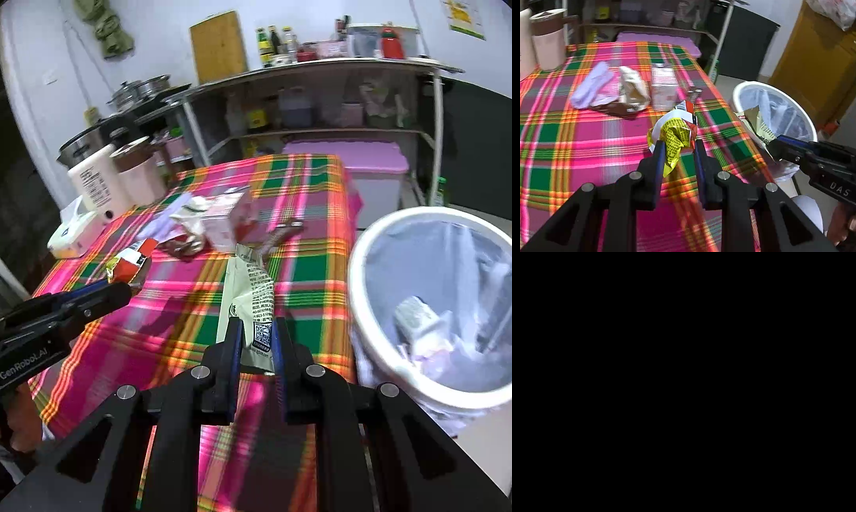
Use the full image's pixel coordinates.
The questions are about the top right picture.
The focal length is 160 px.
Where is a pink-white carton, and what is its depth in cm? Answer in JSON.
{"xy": [664, 88], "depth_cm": 22.9}
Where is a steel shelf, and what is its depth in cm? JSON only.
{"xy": [655, 2], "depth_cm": 108.2}
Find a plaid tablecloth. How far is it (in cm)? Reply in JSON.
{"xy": [551, 132], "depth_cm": 17.6}
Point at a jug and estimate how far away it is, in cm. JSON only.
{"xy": [548, 38], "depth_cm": 22.9}
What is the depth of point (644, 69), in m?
0.34
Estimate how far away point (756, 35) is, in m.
1.23
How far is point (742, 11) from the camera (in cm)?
110.1
